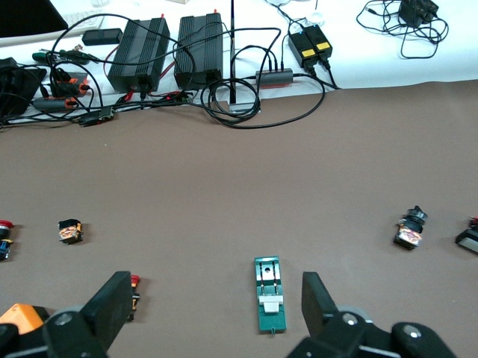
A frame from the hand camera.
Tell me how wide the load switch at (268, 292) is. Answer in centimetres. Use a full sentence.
Side to side, the width of the load switch at (268, 292) is about 4.4 cm.
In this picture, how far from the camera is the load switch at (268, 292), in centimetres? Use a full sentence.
From the viewpoint of this photo, the load switch at (268, 292) is 47.4 cm away.
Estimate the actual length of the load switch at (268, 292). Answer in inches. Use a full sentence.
Judging from the image, the load switch at (268, 292) is about 4.7 in long.
